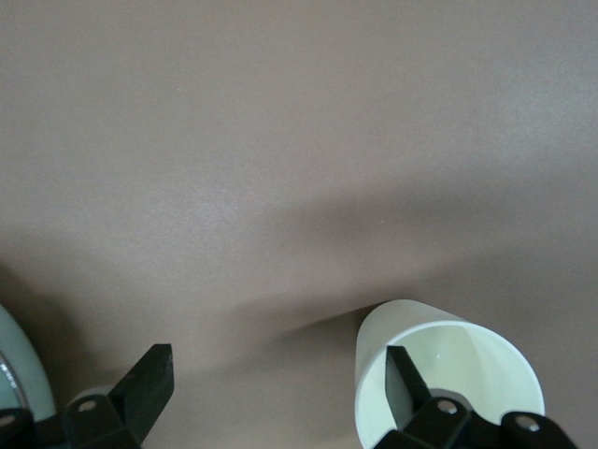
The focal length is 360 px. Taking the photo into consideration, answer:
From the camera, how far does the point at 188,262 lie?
234 mm

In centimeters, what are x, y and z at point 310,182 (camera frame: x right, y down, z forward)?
(0.5, -2.9, 22.9)

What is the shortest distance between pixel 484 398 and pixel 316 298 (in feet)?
0.349

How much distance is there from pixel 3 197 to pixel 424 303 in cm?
28.2

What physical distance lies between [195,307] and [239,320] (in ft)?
0.098

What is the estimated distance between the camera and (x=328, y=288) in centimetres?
23.1

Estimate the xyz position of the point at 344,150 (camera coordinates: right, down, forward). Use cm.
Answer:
(2.7, -4.9, 22.8)

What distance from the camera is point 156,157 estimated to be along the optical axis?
0.232 metres

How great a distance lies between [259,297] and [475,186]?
6.04 inches

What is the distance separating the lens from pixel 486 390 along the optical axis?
18.7cm

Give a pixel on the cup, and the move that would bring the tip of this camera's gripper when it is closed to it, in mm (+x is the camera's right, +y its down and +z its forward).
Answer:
(439, 345), offset (96, 11, 61)

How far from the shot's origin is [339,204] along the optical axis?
0.752 ft

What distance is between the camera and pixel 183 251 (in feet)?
0.766

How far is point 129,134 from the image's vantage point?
0.761 ft

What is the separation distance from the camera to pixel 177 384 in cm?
23.7
